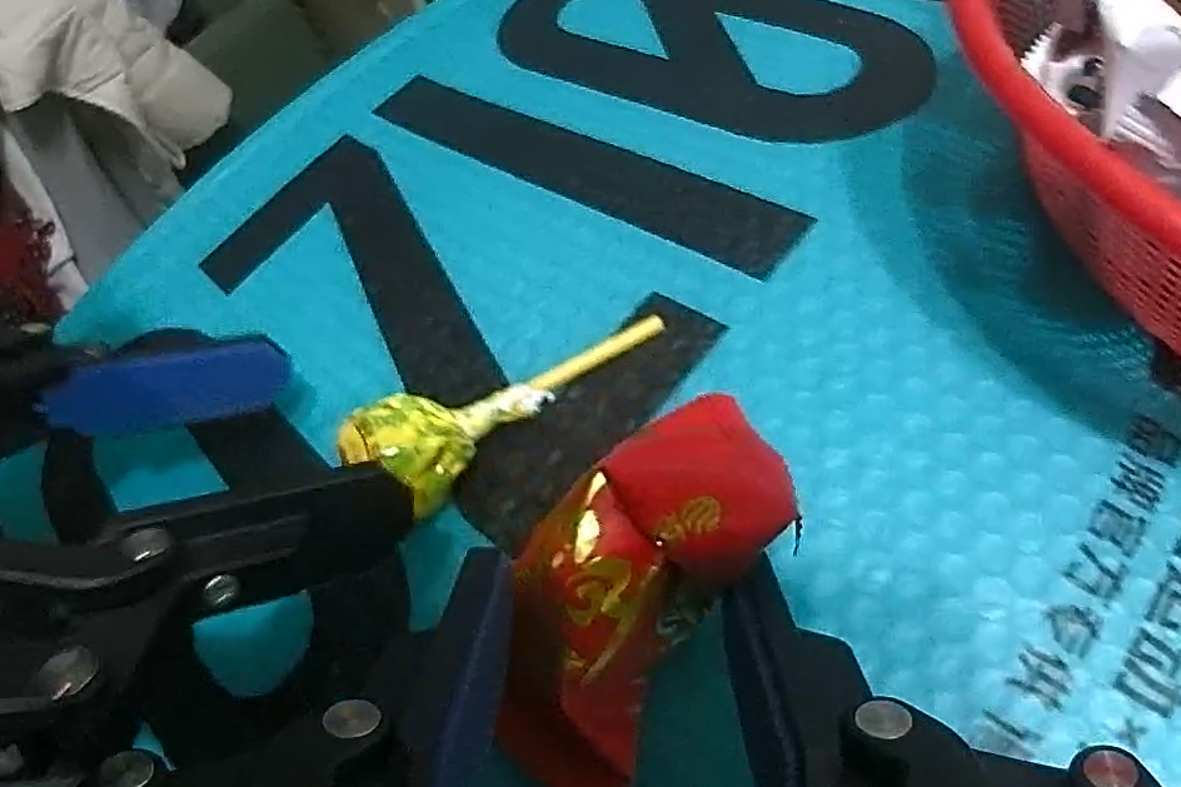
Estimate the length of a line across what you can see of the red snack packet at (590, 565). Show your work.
Actual size: about 2.9 cm
Opposite edges: (533, 530), (690, 627)
Size in the image = sqrt((690 - 533)^2 + (627 - 530)^2) = 185 px
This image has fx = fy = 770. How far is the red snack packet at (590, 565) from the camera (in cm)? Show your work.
Distance from the camera = focal length * actual size / size in the image = 770 * 2.9 / 185 = 12.1 cm
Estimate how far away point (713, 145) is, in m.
0.214
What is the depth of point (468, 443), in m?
0.162
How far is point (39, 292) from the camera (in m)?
0.537
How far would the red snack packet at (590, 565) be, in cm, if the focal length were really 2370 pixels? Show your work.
Distance from the camera = focal length * actual size / size in the image = 2370 * 2.9 / 185 = 37.2 cm
